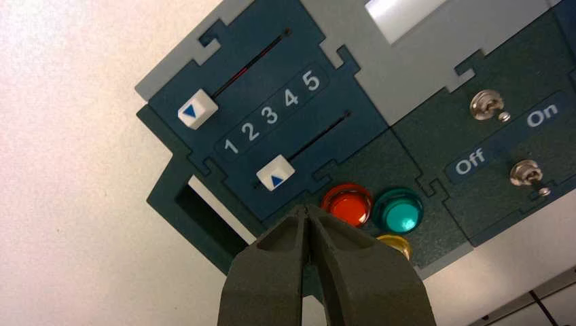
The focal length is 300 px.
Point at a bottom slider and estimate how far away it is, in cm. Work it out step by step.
Pixel: (275, 173)
Endpoints: (262, 183), (288, 162)
Size in the image = sqrt((288 - 262)^2 + (183 - 162)^2) = 33 px
True size: about 1.9 cm
Distance from the camera = focal length * true size / size in the image = 300 * 1.9 / 33 = 17.3 cm
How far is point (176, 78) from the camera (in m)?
0.161
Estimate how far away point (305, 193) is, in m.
0.184
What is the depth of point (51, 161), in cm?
26.8
